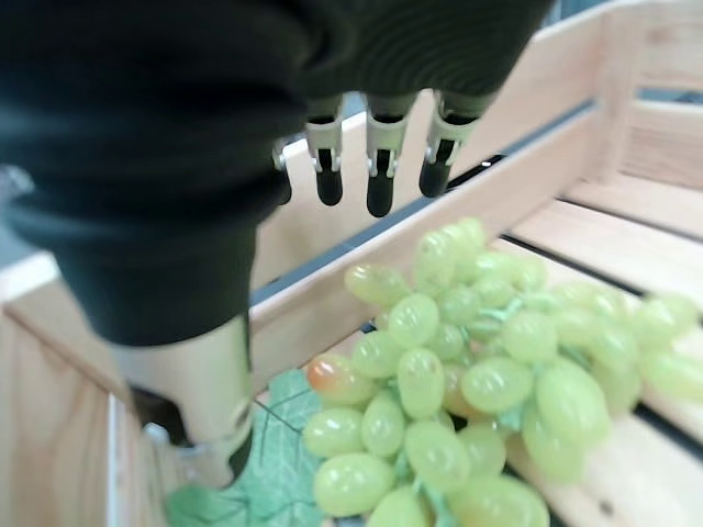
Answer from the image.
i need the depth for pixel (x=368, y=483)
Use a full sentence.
Relative to the camera, pixel (x=368, y=483) sits at a depth of 11.5 cm.
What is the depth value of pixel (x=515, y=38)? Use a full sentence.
Pixel (x=515, y=38) sits 6.5 cm from the camera.
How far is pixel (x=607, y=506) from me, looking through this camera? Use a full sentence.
Measured from the camera, pixel (x=607, y=506) is 12.0 cm away.
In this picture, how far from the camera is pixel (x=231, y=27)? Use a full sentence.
The range from the camera to pixel (x=231, y=27) is 3.9 cm.
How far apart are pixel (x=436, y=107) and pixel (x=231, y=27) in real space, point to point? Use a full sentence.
Pixel (x=436, y=107) and pixel (x=231, y=27) sit about 9.8 cm from each other.
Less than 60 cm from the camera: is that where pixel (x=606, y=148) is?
yes
